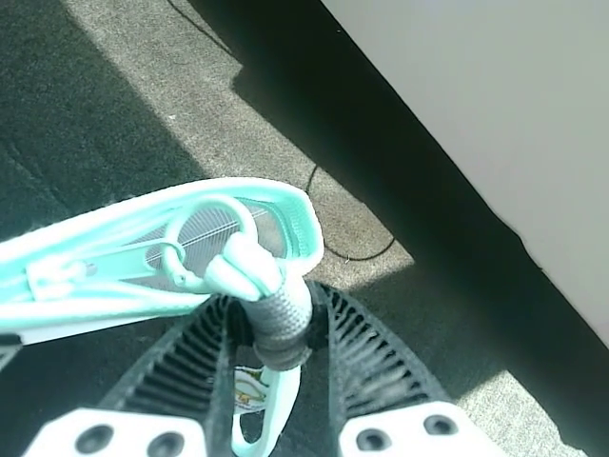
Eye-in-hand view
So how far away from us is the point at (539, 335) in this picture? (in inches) 17.2 inches
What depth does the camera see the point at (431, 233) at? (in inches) 16.6 inches
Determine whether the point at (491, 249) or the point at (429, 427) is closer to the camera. the point at (429, 427)
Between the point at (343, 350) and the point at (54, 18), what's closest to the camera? the point at (343, 350)
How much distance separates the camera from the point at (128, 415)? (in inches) 3.0 inches
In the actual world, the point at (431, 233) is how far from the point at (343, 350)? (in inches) 13.4 inches
